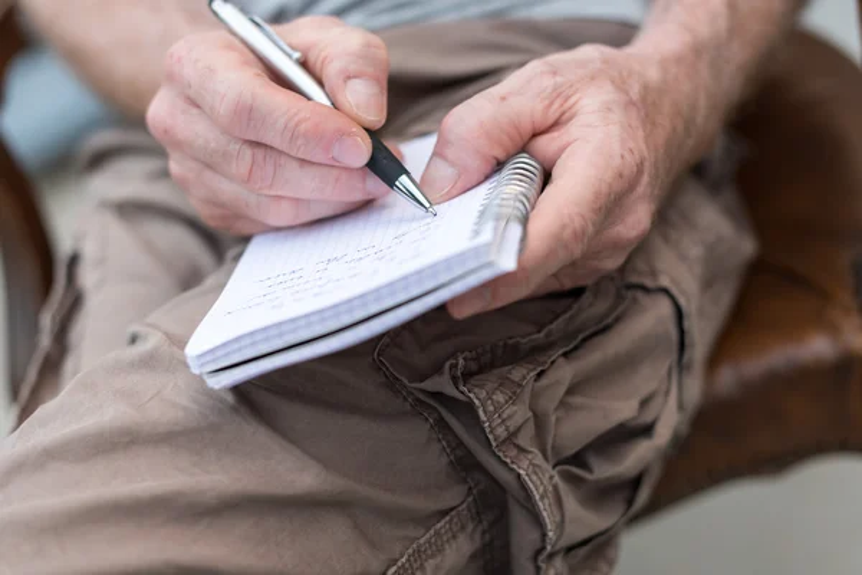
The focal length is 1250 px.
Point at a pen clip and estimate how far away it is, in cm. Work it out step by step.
Position in the image: (276, 39)
Opposite edges: (249, 16), (300, 61)
Size in pixels = √((300 - 249)² + (61 - 16)²) = 68 px
Real size ≈ 2.8 cm
Depth = focal length × real size / size in pixels = 1250 × 2.8 / 68 = 51.5 cm
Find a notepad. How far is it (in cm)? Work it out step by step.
Position in the image: (361, 272)
Opposite edges: (186, 355), (539, 189)
Size in pixels = √((539 - 186)² + (355 - 189)²) = 390 px
Real size ≈ 13.6 cm
Depth = focal length × real size / size in pixels = 1250 × 13.6 / 390 = 43.6 cm
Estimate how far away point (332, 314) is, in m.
0.418
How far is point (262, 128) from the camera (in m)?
0.493
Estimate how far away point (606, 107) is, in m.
0.508
